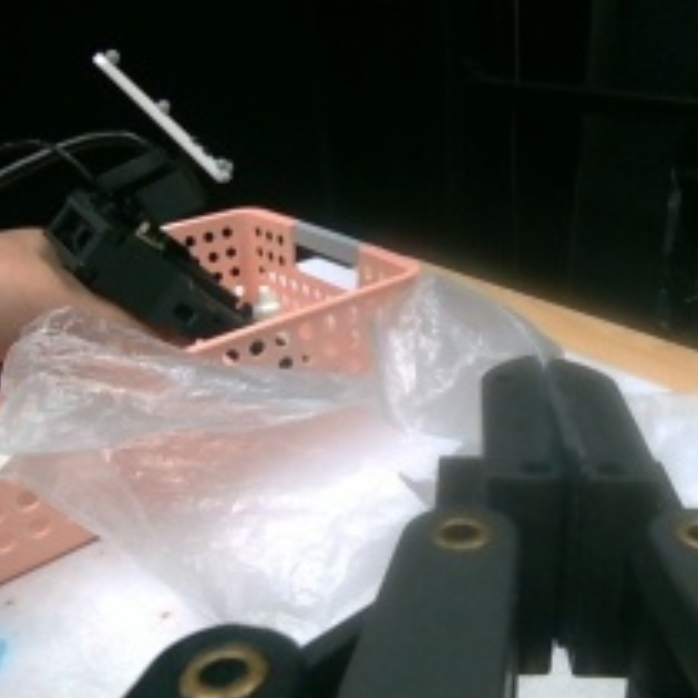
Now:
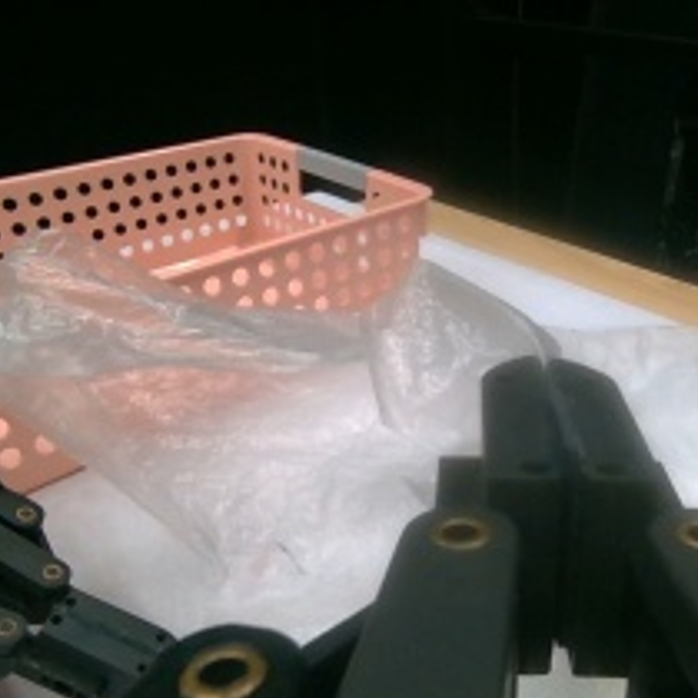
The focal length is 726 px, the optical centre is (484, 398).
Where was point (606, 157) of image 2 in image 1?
[605, 209]
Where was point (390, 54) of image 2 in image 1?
[391, 115]
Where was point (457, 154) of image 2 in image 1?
[457, 209]
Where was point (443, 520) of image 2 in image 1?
on the gripper
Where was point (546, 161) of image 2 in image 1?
[546, 214]
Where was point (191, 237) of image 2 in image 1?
hidden
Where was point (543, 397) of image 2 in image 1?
on the gripper
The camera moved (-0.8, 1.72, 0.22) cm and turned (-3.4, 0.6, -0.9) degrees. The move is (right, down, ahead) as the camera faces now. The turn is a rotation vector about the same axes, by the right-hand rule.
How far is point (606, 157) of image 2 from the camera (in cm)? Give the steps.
Match in image 1: (605, 209)
Lens distortion: small
Without the rotation = (605, 209) rotated by (3.4, -0.6, 0.9) degrees = (603, 165)
Shift in y = 165 - 157 = 8 px, too small to triangulate
Estimated depth ≈ 156.8 cm
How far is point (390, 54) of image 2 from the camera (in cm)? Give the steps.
Match in image 1: (391, 115)
Lens distortion: small
Without the rotation = (391, 115) rotated by (3.4, -0.6, 0.9) degrees = (386, 62)
Shift in y = 62 - 54 = 8 px, too small to triangulate
Estimated depth ≈ 141.5 cm
